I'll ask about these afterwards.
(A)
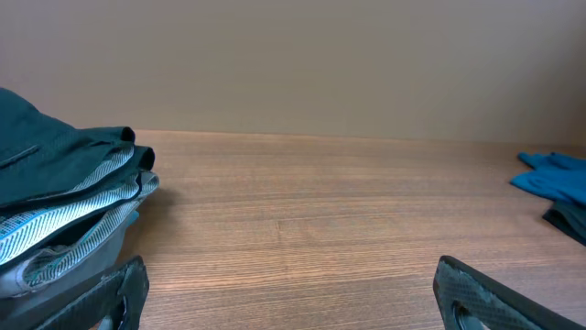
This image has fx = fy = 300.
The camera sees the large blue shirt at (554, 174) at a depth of 573 mm.
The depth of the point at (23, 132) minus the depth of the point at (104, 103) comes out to -242 mm.
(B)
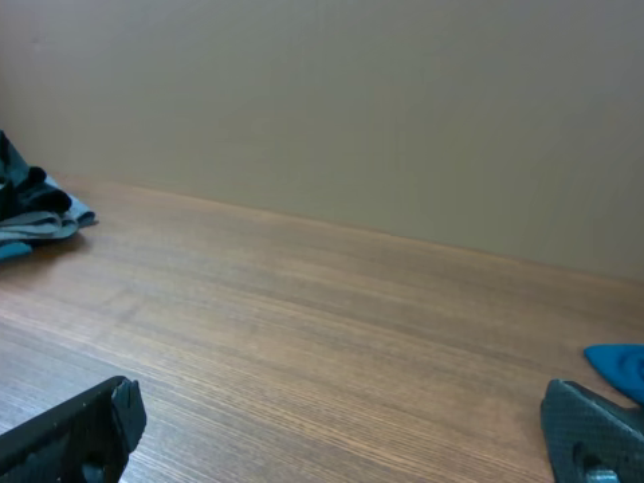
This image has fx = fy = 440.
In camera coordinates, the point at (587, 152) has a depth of 493 mm.
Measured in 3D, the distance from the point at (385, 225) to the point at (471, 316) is 222 mm.
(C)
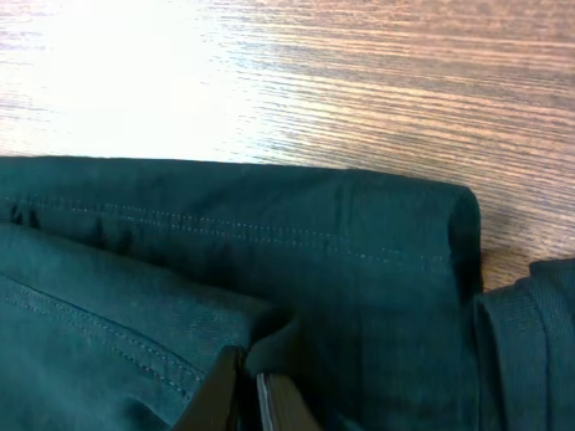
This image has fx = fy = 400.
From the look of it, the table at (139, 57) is 231 mm from the camera.
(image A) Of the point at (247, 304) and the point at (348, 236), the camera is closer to the point at (247, 304).
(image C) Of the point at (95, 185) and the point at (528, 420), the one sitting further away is the point at (95, 185).
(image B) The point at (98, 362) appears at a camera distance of 384 mm.
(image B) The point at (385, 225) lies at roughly 643 mm from the camera.
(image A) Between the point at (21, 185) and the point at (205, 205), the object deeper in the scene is the point at (205, 205).
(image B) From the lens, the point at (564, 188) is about 520 mm away.
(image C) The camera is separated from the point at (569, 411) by 158 mm.
